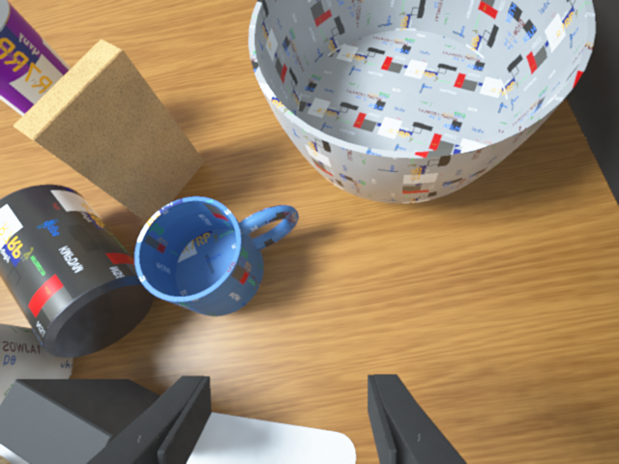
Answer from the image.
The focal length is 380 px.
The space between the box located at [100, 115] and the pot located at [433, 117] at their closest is 0.07 m.
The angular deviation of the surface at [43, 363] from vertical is 0 degrees.
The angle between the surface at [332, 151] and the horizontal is 86 degrees.
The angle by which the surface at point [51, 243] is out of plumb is 68 degrees.
